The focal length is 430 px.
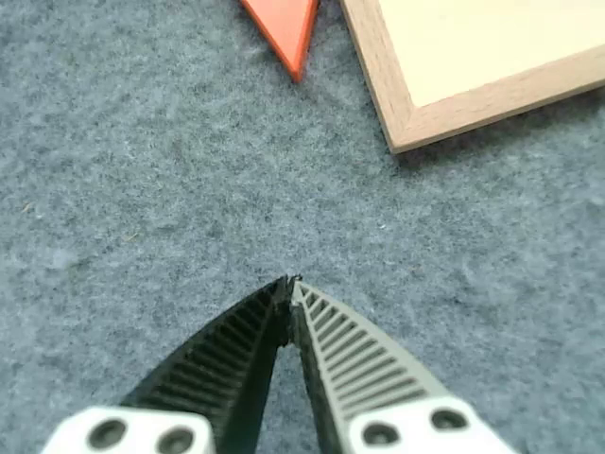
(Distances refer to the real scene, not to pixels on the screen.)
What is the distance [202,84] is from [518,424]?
0.140 metres

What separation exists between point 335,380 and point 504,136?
9.0 centimetres

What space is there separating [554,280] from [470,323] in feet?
0.086

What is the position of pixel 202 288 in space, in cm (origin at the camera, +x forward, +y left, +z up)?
(13.7, 3.1, -1.9)

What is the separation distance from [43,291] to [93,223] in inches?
1.13

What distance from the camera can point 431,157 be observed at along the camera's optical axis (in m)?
0.131

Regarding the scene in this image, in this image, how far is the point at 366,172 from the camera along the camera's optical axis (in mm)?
133

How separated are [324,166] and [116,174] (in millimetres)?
70

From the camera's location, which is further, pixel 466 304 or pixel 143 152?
pixel 143 152

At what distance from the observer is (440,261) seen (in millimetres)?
126

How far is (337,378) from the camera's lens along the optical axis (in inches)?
3.41

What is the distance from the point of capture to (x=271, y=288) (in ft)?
0.403

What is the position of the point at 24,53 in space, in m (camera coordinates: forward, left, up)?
(0.153, 0.099, 0.063)

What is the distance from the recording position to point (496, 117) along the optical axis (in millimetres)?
123

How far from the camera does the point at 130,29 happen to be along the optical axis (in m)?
0.148

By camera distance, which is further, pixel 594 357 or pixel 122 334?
pixel 122 334

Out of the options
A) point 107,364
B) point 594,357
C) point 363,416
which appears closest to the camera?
point 363,416

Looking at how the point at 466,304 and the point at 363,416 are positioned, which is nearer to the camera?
the point at 363,416

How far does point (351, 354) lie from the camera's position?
0.093 meters

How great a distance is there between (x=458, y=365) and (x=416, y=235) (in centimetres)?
3.9

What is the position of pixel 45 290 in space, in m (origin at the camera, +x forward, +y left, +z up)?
(0.144, 0.086, -0.021)

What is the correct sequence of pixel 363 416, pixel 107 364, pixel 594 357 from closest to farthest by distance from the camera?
pixel 363 416 → pixel 594 357 → pixel 107 364

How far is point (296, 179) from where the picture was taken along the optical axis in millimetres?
136
